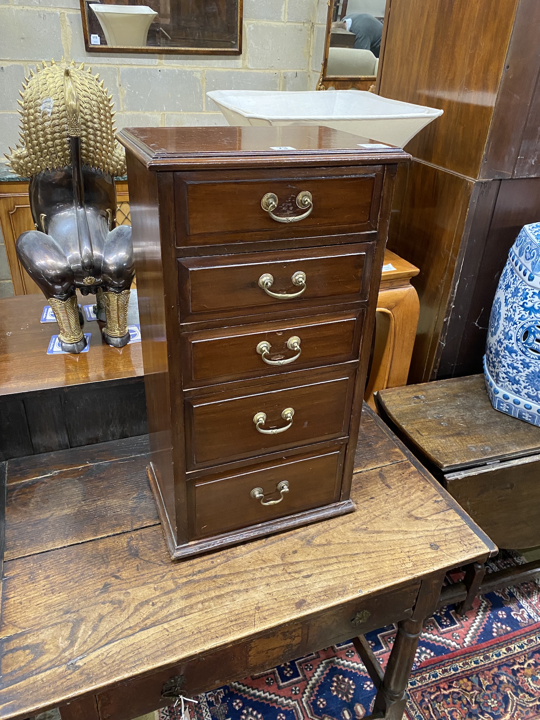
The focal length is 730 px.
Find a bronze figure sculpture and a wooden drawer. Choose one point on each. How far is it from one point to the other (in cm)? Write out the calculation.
Bronze figure sculpture: at (72, 201), depth ≈ 153.9 cm
Wooden drawer: at (251, 222), depth ≈ 107.4 cm
Difference across the image ≈ 40.7 cm
Depth difference = 153.9 - 107.4 = 46.5 cm
Distance = √(difference across the image² + depth difference²) = √(40.7² + 46.5²) = 61.8 cm
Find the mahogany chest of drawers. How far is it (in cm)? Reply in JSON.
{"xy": [255, 320], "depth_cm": 114.5}
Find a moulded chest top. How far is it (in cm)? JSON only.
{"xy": [252, 147], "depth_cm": 108.2}
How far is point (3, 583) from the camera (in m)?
1.215
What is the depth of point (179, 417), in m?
1.169
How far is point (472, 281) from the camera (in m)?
1.849
